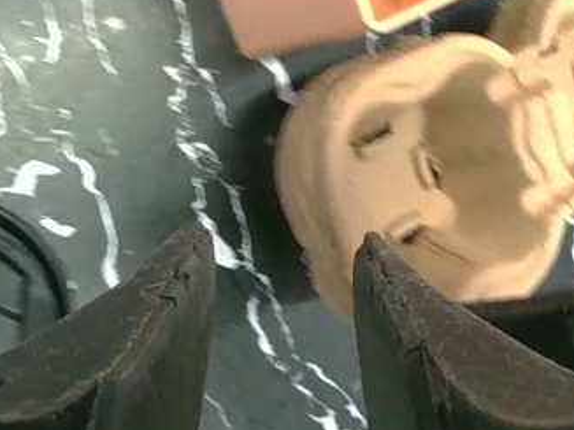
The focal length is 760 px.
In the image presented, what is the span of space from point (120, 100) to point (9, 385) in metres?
0.222

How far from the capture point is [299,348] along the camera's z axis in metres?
0.331

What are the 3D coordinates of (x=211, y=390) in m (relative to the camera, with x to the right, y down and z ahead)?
(-0.030, 0.070, 0.312)

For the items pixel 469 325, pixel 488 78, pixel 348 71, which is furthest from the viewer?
pixel 488 78

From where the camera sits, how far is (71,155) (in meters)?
0.277

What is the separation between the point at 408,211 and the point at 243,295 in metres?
0.077

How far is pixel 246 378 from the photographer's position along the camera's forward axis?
1.048 ft

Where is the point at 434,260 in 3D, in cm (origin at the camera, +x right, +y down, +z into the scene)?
(5.8, 1.7, 30.2)

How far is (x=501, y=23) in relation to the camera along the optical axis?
32.2 centimetres

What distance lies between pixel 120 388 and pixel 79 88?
220mm

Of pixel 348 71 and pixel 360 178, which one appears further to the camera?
pixel 360 178

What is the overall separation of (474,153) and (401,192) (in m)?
0.034

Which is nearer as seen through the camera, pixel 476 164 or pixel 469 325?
pixel 469 325

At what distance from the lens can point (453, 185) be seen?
323mm

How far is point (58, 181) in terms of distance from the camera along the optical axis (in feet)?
0.905

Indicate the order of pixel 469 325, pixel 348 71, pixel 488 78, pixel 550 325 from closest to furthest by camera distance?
pixel 469 325, pixel 550 325, pixel 348 71, pixel 488 78

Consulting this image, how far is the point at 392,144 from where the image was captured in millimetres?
311

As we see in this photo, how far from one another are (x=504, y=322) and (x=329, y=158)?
7.8cm

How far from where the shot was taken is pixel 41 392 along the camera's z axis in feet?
0.237

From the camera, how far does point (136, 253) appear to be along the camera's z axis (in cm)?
29.2

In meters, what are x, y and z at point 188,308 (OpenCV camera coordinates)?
(-0.015, 0.014, 0.116)

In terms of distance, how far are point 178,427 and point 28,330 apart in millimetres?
141
